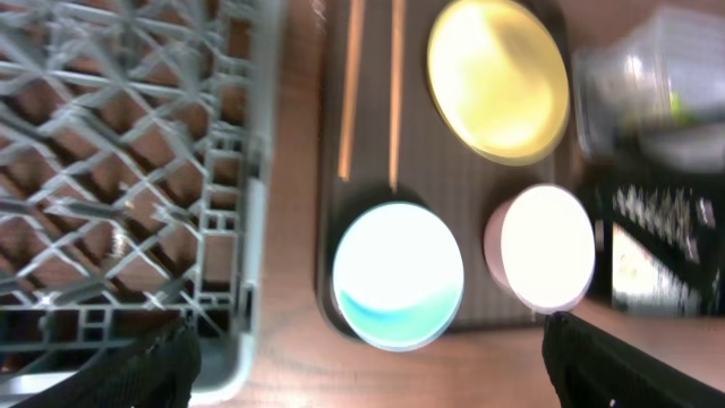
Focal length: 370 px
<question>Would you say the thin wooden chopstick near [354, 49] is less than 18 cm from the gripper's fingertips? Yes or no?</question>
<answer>No.</answer>
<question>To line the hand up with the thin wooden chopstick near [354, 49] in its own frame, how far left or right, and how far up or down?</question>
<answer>Left 1.1 cm, then up 5.0 cm.</answer>
